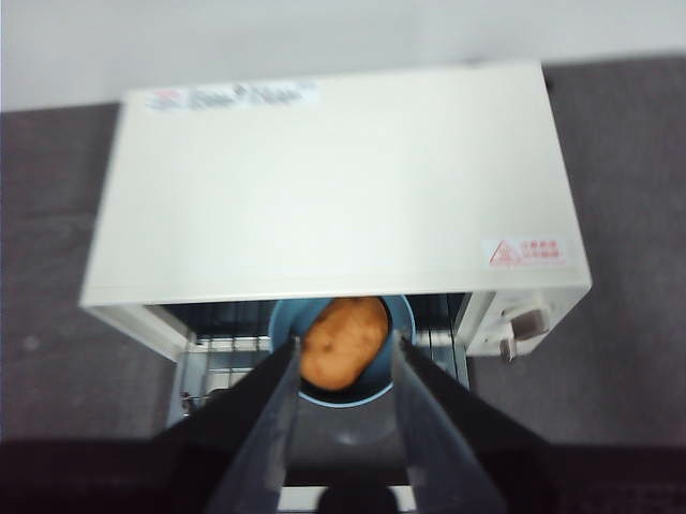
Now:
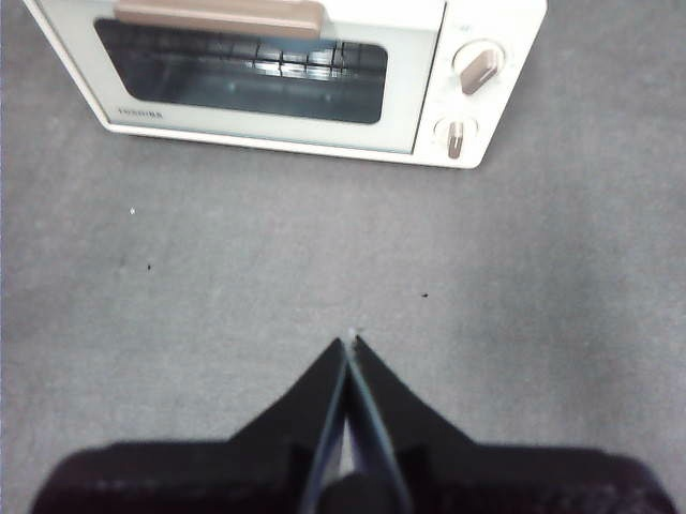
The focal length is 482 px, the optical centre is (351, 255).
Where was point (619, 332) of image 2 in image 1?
out of view
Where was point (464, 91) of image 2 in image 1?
[518, 337]
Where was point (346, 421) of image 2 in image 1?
on the gripper
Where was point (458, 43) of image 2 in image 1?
[507, 306]
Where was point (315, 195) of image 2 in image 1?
hidden
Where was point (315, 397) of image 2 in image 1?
on the gripper
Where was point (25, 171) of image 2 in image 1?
[110, 408]
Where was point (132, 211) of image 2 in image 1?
hidden
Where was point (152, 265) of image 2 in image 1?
hidden
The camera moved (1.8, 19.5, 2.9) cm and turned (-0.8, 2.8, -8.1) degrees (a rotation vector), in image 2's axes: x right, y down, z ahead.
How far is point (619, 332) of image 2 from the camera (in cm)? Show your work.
Same point in image 1: out of view, so can't triangulate
Depth ≈ 42.4 cm
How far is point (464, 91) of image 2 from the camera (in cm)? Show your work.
Same point in image 1: (518, 337)
Lens distortion: small
Without the rotation = (518, 337) rotated by (0.8, -2.8, 8.1) degrees = (479, 350)
Shift in y = 350 - 91 = 259 px
Pixels from centre = 350 - 255 = 95 px
Depth = (focal length * move down - pixels from centre * move ahead) / shift = (482 * 19.5 - 95 * 2.9) / 259 = (9399 - 275.5) / 259 = 9123.5 / 259 = 35.2 cm
